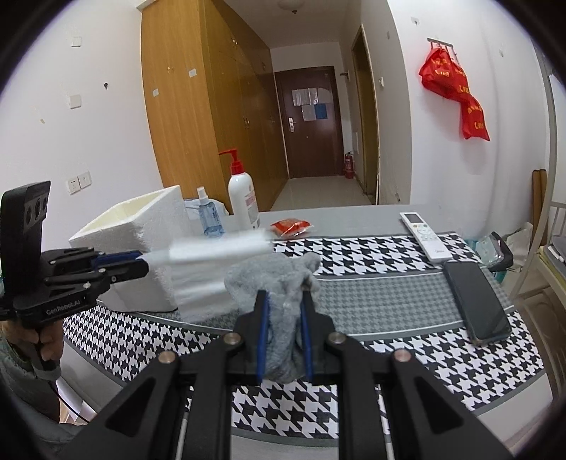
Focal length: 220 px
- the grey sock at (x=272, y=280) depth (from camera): 13.1cm
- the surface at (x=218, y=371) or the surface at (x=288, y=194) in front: the surface at (x=218, y=371)
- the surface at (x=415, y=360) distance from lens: 6.0cm
